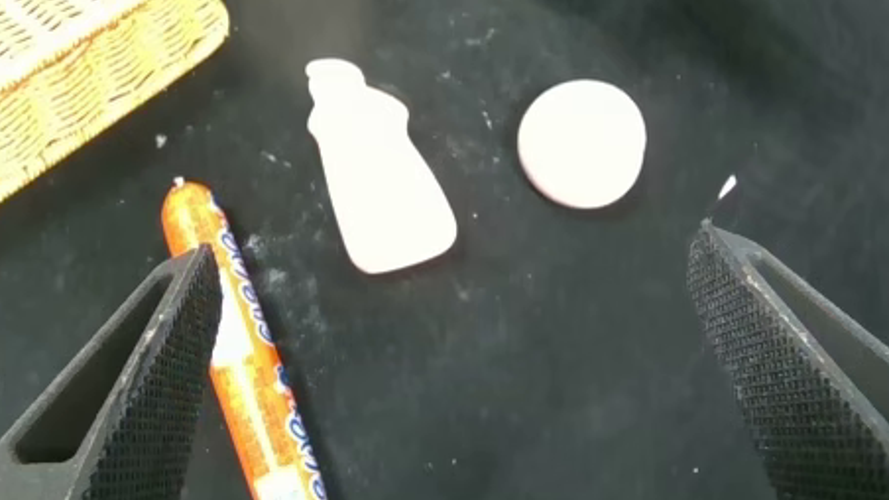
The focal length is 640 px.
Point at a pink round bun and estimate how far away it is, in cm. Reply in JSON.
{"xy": [583, 142], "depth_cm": 33.1}
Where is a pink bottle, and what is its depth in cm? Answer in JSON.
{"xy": [376, 182], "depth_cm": 30.8}
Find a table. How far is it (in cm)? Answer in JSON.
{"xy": [453, 319], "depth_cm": 31.4}
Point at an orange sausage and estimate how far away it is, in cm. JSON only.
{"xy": [240, 388], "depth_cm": 26.3}
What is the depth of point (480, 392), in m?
0.303
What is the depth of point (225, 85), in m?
0.344
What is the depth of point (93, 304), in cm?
29.0
